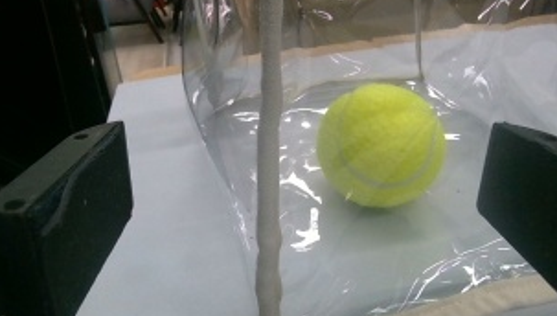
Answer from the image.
Please tell me the depth of the point at (116, 162) as seen from the camera.
A. 158 mm
B. 90 mm
=> B.
Which is the more faraway one, the point at (317, 180) or the point at (252, 261)?
A. the point at (317, 180)
B. the point at (252, 261)
=> A.
Could you check if the point at (293, 158) is closer to the camera than 100 mm?
A. Yes
B. No
=> B.
Is the point at (221, 151) nearer to the point the photo was taken from than the point at (186, 243)?
A. No
B. Yes
=> A.
Would the point at (513, 280) be more than 72 mm from the camera in this shot?
A. No
B. Yes
=> B.
